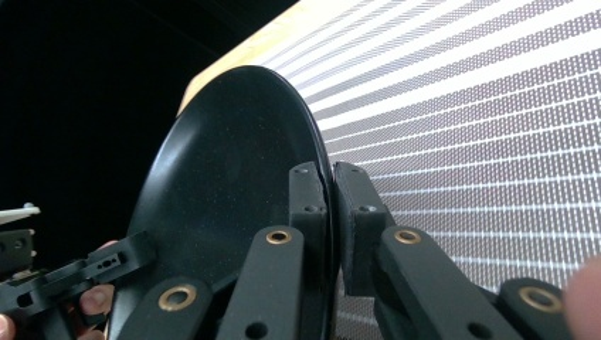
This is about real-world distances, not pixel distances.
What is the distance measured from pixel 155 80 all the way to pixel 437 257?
1279 millimetres

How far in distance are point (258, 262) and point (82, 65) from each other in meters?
1.218

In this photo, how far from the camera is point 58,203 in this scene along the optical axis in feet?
3.097

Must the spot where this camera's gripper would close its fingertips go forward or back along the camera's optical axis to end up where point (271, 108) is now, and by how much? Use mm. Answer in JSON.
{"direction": "forward", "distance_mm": 38}

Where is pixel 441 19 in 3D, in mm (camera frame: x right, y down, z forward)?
(101, -107, 217)

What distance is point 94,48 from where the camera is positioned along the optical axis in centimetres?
101.5

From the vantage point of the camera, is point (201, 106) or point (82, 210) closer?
point (201, 106)

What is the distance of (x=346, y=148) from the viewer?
240mm

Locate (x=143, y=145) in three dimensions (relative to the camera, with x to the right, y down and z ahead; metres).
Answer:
(-0.568, -0.089, 1.117)

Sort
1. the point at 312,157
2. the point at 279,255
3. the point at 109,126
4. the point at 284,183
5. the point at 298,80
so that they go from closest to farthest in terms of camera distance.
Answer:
the point at 279,255, the point at 312,157, the point at 284,183, the point at 298,80, the point at 109,126

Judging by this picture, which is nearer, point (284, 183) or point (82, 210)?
point (284, 183)

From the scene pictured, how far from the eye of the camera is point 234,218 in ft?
0.553

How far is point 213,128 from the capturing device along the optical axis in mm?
192

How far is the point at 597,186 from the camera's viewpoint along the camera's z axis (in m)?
0.128

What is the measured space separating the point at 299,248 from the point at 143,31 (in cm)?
131.4

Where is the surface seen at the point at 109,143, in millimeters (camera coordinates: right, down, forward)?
(-646, -88, 1041)

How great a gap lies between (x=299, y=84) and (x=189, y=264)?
0.689 feet

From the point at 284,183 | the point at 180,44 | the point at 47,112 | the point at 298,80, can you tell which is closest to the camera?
the point at 284,183

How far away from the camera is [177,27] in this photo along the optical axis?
48.18 inches

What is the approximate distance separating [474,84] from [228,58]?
1.346ft

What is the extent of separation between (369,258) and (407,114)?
0.158m

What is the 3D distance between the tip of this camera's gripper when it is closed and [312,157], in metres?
0.012

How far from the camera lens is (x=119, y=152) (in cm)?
106.3

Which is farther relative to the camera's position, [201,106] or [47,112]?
[47,112]

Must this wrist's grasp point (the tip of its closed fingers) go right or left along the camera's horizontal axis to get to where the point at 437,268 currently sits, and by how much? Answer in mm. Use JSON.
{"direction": "right", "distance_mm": 17}

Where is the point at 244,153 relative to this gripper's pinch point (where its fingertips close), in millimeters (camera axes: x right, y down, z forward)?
(-40, -15, 59)

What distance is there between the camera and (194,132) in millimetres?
206
